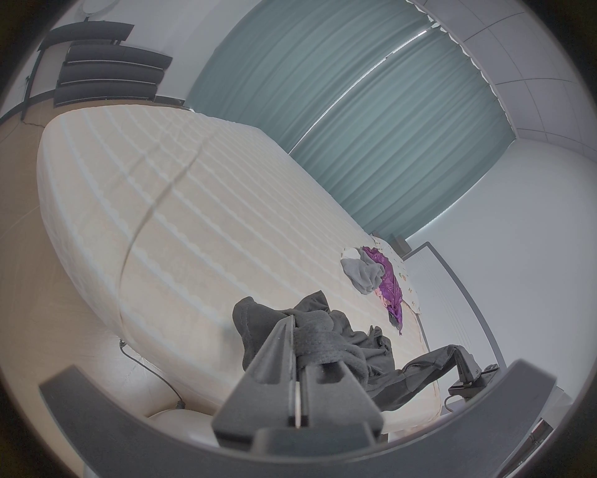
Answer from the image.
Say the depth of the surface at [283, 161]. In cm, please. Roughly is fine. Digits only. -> 105
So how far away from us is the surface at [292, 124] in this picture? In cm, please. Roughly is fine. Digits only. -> 144
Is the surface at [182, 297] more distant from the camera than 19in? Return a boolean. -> false
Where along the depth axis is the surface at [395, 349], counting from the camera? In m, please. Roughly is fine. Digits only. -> 0.53
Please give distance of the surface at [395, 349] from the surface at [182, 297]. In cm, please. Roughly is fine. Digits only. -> 76
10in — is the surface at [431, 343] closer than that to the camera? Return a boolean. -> false
